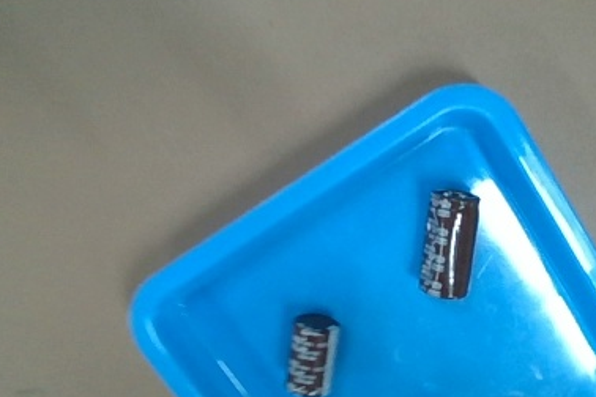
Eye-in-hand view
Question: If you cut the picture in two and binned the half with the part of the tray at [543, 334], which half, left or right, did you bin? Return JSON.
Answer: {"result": "right"}

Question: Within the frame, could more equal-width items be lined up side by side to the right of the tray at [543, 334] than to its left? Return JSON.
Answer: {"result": "no"}

